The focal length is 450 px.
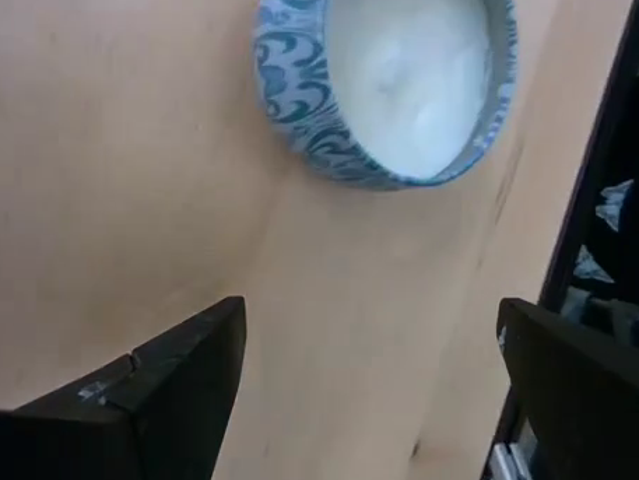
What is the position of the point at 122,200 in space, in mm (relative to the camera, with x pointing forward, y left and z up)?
(107, 46, 9)

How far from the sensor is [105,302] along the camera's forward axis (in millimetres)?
108

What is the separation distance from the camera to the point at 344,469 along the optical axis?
0.546ft

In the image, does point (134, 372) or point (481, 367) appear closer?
point (134, 372)

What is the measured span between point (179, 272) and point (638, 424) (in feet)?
0.33

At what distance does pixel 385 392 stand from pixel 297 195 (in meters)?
0.09

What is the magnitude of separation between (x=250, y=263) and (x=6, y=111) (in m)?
0.07

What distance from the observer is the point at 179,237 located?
0.12 meters

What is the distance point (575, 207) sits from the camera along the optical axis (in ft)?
0.75

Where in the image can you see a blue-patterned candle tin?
(389,86)

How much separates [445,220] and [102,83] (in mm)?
126

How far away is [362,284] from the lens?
0.16 m

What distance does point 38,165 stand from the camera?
96 millimetres

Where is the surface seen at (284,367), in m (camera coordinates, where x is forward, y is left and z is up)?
(0.142, 0.011, -0.040)

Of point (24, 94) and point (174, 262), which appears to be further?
point (174, 262)

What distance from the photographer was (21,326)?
99mm

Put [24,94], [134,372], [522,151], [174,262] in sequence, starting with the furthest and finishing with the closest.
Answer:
[522,151] > [174,262] > [24,94] > [134,372]

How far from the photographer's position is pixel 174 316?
119 mm
